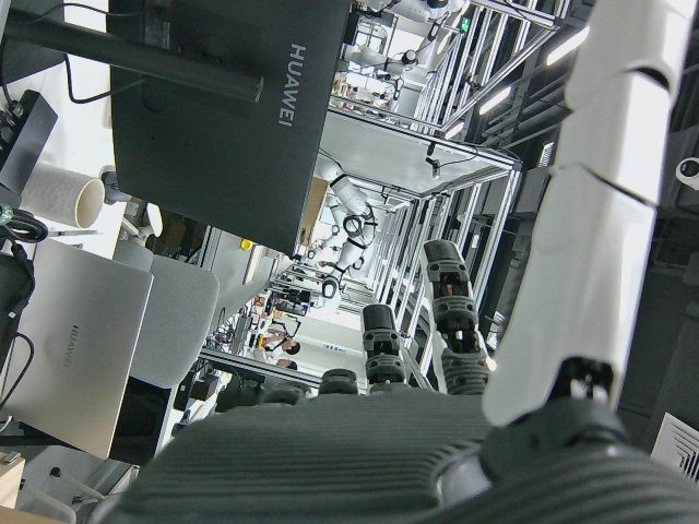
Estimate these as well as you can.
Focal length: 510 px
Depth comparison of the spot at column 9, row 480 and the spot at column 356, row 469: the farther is the spot at column 9, row 480.
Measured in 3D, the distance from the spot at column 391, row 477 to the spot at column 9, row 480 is 82.3 cm.
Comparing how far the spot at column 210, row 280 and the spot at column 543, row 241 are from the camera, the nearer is the spot at column 543, row 241.
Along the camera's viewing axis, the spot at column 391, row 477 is 11.1 cm out.
